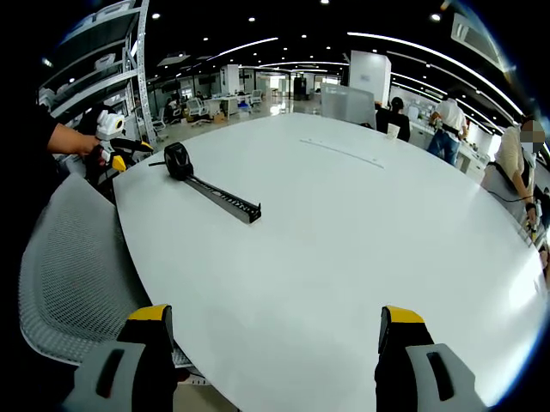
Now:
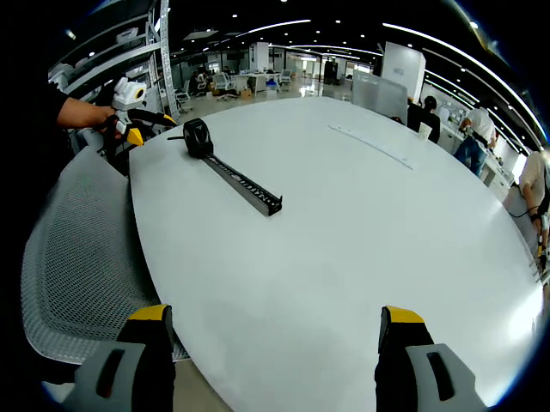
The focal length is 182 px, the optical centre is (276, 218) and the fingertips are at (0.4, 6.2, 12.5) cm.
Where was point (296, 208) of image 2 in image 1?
[276, 215]
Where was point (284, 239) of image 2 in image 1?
[266, 243]
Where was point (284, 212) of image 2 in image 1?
[264, 219]
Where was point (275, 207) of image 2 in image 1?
[255, 214]
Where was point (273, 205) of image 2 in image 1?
[253, 212]
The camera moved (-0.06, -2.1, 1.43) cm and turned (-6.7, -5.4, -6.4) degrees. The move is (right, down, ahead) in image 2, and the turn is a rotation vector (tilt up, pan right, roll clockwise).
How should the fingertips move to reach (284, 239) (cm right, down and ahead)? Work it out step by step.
In image 1: (266, 243)
Lens distortion: small
With the camera's turn undone = (266, 243) rotated by (6.7, 5.4, 6.4) degrees = (282, 221)
Shift in y = 221 − 239 = -18 px
Pixels from centre = 221 − 218 = 3 px
Depth = (focal length × move down − pixels from centre × move ahead) ÷ shift = (182 × (-2.1) − 3 × 1.43) ÷ (-18) = (-382.2 − 4.29) ÷ (-18) = -386.49 ÷ (-18) = 21.5 cm
Right of the camera = (x − centre x) × depth ÷ focal length = (284 − 276) × 21.5 ÷ 182 = 0.9 cm
Down from the camera = (y − centre y) × depth ÷ focal length = (239 − 218) × 21.5 ÷ 182 = 2.5 cm
Offset = (right, down, depth) − fingertips = (0.9, 2.5, 21.5) − (0.4, 6.2, 12.5) = (0.5, -3.7, 9.0) cm
Between the fingers? no
